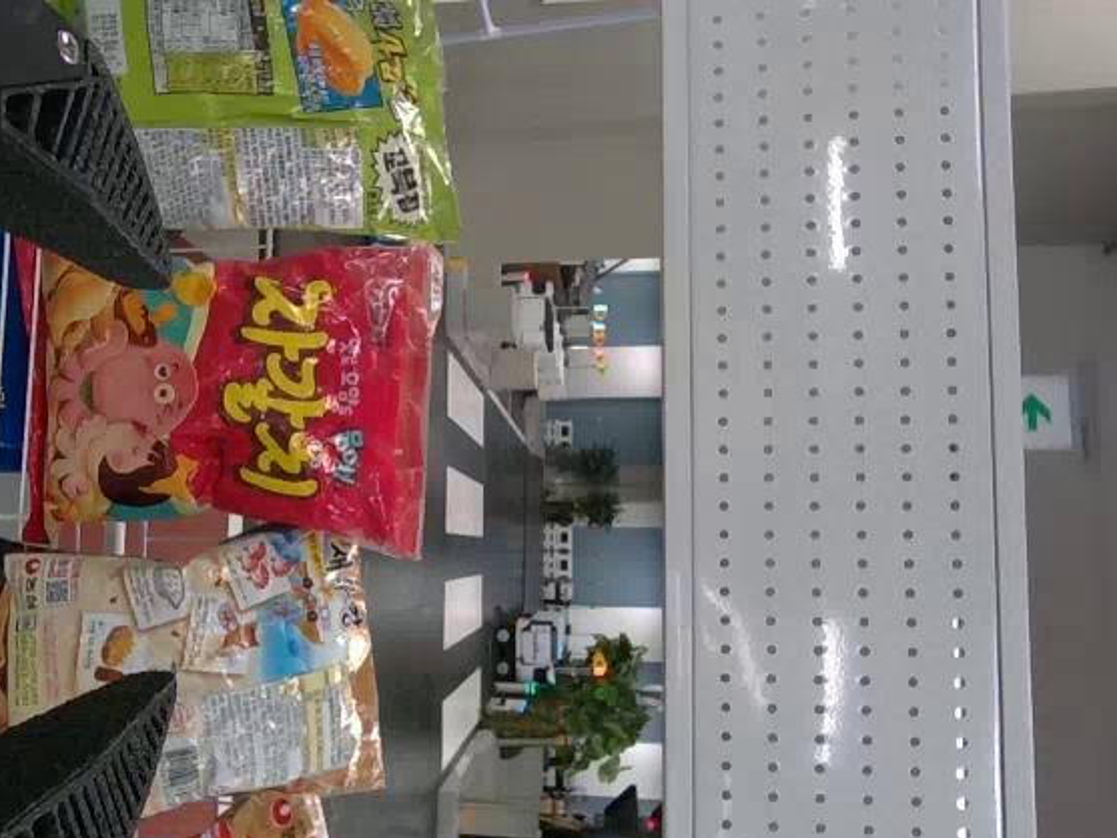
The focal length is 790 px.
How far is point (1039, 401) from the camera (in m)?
2.25
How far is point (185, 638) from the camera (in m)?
0.40
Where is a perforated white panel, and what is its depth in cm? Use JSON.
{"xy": [847, 484], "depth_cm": 43.8}
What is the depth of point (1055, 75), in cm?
150.8
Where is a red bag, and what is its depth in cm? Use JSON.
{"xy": [235, 389], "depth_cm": 41.4}
